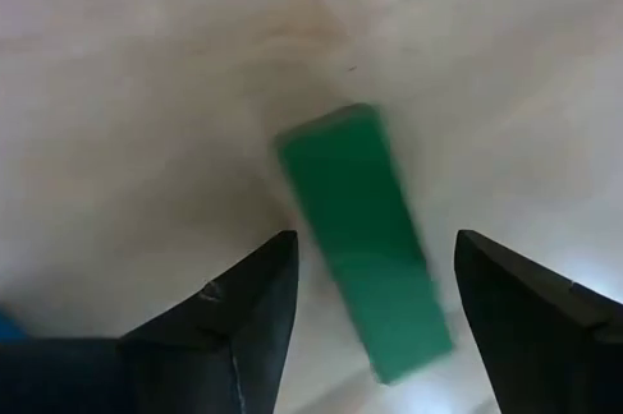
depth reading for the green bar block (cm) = 11
